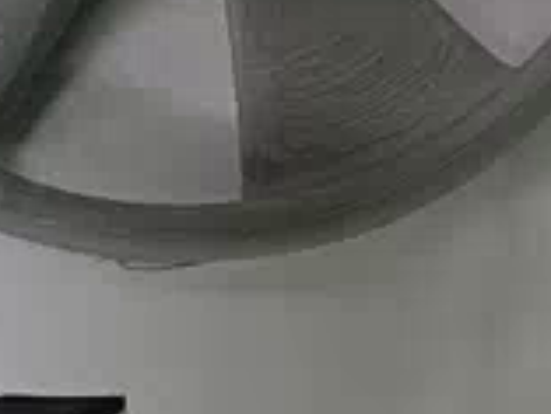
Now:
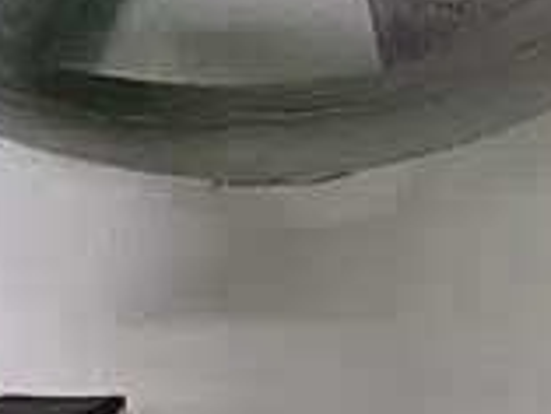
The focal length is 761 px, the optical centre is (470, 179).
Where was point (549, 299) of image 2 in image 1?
[355, 369]
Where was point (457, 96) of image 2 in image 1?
[286, 238]
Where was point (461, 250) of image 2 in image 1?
[293, 327]
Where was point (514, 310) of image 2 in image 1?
[328, 375]
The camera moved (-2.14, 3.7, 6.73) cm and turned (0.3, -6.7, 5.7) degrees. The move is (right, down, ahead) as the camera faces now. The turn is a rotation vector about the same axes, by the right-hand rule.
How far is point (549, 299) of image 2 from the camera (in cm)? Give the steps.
Same point in image 1: (355, 369)
Lens distortion: small
With the camera's turn undone = (355, 369) rotated by (-0.3, 6.7, -5.7) degrees = (464, 377)
Parallax in x = 464 − 549 = -85 px
Pixels from centre = 464 − 470 = -6 px
Depth = (focal length × move right − pixels from centre × move ahead) / parallax = (761 × (-2.14) − (-6) × 6.73) / (-85) = (-1628.54 − (-40.38)) / (-85) = -1588.16 / (-85) = 18.7 cm
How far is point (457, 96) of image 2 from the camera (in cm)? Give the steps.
Same point in image 1: (286, 238)
Lens distortion: small
With the camera's turn undone = (286, 238) rotated by (-0.3, 6.7, -5.7) degrees = (385, 254)
Parallax in y = 254 − 96 = 158 px
Pixels from centre = 254 − 179 = 75 px
Depth = (focal length × move down − pixels from centre × move ahead) / parallax = (761 × 3.7 − 75 × 6.73) / 158 = (2815.7 − 504.75) / 158 = 2310.95 / 158 = 14.6 cm
